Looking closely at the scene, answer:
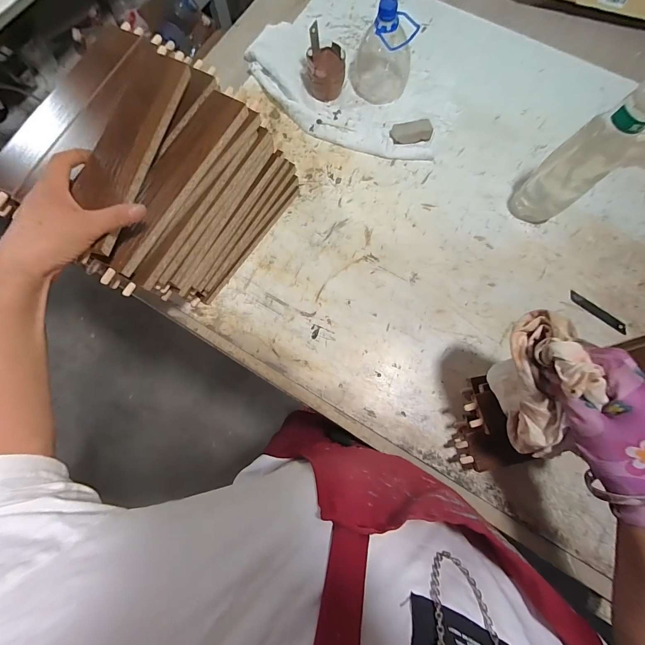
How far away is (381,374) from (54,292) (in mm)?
1616

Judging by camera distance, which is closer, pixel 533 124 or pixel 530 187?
pixel 530 187

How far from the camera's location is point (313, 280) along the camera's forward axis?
54.2 centimetres

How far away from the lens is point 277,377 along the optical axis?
509 millimetres

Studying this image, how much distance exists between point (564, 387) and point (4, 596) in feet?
1.352

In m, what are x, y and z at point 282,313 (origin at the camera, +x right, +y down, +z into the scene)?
(-0.066, -0.015, 0.530)

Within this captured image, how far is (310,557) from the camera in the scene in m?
0.201

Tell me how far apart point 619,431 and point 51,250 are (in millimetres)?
515

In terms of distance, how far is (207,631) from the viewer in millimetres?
157

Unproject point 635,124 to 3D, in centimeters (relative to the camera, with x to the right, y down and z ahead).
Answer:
(36.8, -23.3, 38.0)

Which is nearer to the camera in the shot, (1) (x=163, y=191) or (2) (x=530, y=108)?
(1) (x=163, y=191)

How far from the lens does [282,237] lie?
56.3 cm

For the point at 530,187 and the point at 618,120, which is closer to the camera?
the point at 618,120

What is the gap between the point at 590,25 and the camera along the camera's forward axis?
0.676m

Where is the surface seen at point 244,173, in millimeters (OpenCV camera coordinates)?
(-109, -207, 451)

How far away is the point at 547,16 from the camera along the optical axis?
67.4 centimetres

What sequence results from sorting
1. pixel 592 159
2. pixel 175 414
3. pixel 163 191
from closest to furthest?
1. pixel 163 191
2. pixel 592 159
3. pixel 175 414

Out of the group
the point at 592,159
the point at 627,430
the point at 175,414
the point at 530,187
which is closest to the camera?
the point at 627,430

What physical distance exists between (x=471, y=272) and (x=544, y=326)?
0.751 feet

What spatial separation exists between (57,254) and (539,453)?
19.97 inches

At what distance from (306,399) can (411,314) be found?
21.8cm

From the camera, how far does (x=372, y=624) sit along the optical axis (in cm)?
17.7

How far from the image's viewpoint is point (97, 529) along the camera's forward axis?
0.710 feet
